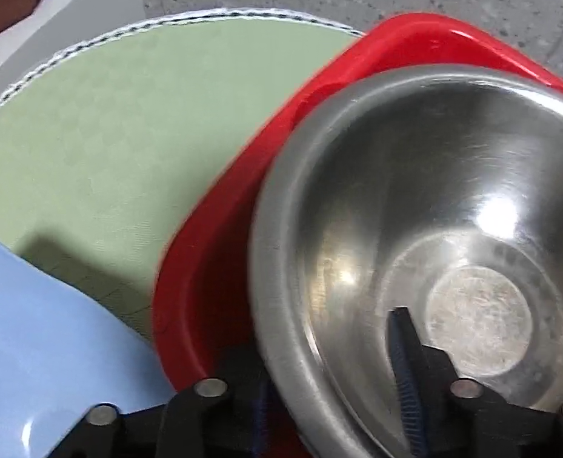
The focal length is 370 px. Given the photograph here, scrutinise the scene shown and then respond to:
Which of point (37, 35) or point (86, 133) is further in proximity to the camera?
point (37, 35)

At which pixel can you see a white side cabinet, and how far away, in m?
(40, 42), 0.408 m

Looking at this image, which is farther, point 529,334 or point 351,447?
point 529,334

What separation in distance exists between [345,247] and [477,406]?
0.287 ft

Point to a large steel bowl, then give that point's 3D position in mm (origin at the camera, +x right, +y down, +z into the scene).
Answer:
(485,234), at (107, 3, 177)

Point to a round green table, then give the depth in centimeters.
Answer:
[102, 124], 20.7 centimeters

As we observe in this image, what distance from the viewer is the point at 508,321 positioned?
16.2 cm

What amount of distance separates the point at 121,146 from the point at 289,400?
0.586ft

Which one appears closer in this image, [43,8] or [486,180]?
[486,180]

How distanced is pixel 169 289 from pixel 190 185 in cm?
8.8

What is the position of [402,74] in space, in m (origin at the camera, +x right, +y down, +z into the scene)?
(0.045, -0.059, 0.129)

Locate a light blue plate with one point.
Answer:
(29,372)

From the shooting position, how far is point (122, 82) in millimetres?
221

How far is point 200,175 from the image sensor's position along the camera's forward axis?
0.646 ft

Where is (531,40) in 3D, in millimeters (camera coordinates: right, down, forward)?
(211, -165, 240)

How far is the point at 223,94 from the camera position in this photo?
0.218 metres

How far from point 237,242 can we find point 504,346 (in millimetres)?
140

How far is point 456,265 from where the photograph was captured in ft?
0.573

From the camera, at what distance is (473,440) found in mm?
55

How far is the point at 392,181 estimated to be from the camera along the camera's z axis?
0.150 metres

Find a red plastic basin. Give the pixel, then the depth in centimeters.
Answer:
(393, 52), 16.6 centimeters

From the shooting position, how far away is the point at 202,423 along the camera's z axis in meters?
0.068
